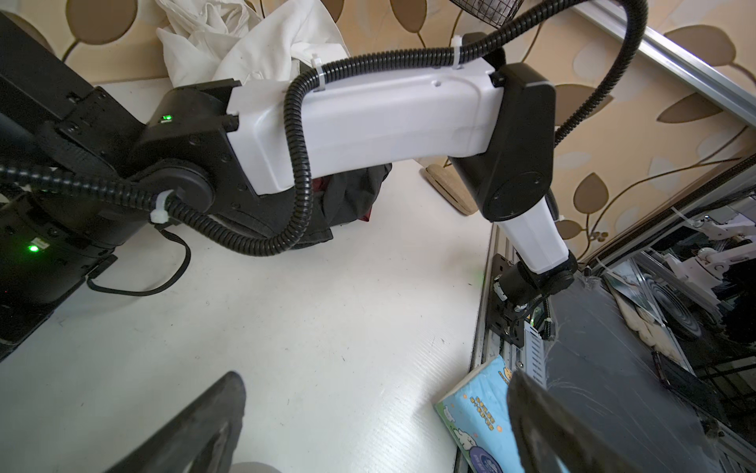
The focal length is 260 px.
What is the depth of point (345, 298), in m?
0.361
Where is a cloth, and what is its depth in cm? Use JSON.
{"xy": [219, 41], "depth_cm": 40.2}
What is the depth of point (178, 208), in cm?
13.3
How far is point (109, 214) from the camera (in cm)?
15.5
